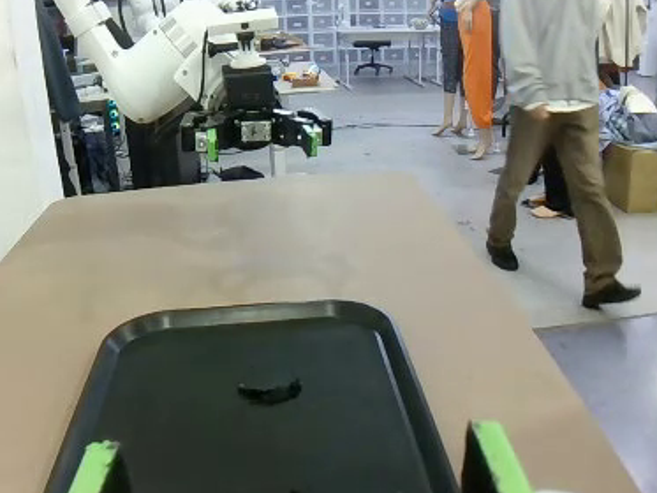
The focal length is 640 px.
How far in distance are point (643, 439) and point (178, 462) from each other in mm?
1727

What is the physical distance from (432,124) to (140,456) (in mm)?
4847

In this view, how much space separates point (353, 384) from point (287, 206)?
16.60 inches

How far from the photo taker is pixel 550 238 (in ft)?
9.99

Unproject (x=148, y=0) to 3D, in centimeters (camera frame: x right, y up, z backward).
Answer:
(-83.8, 118.6, -277.3)

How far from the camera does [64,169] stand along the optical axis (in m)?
2.56

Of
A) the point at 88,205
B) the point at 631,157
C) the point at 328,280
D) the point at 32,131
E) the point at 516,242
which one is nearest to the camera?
the point at 328,280

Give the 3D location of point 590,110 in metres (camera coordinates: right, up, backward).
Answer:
(1.014, 0.513, -2.236)

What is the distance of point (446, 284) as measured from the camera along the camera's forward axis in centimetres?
66.1

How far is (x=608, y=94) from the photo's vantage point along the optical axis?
11.899 feet

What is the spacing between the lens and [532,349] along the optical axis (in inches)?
21.33

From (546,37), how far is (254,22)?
182.3 centimetres

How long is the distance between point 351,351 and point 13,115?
1.51 metres

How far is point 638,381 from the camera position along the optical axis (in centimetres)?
196.8

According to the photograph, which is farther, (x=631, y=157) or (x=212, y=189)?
(x=631, y=157)

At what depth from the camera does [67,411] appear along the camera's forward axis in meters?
0.47

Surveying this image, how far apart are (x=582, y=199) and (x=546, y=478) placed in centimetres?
212.2

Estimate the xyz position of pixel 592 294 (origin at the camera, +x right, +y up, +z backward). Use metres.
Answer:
(1.080, -0.194, -2.412)

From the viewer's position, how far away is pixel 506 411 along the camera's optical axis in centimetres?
46.5

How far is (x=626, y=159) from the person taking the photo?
3.32m

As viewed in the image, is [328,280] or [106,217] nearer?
[328,280]

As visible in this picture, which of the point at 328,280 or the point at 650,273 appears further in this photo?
the point at 650,273

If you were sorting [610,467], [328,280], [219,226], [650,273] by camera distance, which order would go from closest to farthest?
[610,467]
[328,280]
[219,226]
[650,273]
